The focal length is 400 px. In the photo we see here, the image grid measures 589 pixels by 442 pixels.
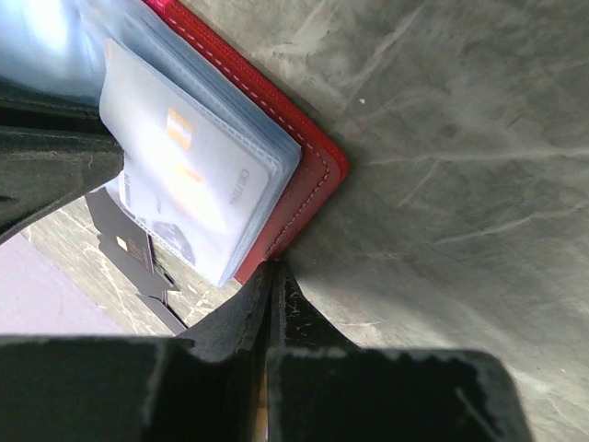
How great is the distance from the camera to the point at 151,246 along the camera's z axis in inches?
9.04

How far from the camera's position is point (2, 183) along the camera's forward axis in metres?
0.11

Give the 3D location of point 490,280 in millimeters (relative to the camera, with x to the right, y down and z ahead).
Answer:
(45, 14, 92)

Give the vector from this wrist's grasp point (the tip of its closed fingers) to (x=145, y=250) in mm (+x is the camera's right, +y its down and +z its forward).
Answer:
(-81, -1, 84)

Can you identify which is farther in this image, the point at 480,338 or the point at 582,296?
the point at 480,338

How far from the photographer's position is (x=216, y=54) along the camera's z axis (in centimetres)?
9.4

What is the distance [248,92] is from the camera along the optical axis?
0.10m

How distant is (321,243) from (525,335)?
0.195 feet

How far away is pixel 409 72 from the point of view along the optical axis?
72mm

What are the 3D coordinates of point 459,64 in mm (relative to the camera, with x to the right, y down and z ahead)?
(27, -26, 65)

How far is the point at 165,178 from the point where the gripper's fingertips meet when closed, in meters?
0.05

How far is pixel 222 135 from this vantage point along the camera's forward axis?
0.321ft

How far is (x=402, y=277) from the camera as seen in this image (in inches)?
4.37

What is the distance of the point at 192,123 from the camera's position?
0.333 ft

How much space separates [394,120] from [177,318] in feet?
0.93

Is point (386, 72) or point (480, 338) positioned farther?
point (480, 338)

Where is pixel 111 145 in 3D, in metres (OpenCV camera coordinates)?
(-0.058, -0.024, 0.126)

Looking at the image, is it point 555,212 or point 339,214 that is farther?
point 339,214

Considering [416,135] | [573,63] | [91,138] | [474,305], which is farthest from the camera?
[91,138]

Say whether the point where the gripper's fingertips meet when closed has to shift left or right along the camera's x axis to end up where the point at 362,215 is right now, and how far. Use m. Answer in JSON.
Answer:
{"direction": "right", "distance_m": 0.025}

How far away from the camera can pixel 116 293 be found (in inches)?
16.93

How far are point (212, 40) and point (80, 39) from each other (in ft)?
0.15

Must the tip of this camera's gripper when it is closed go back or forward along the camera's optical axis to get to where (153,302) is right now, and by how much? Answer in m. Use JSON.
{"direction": "forward", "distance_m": 0.179}

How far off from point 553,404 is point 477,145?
81 mm

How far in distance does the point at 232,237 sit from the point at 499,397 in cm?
10.4

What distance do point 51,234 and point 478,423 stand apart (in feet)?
1.65

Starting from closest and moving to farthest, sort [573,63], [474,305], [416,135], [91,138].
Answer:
[573,63] < [416,135] < [474,305] < [91,138]
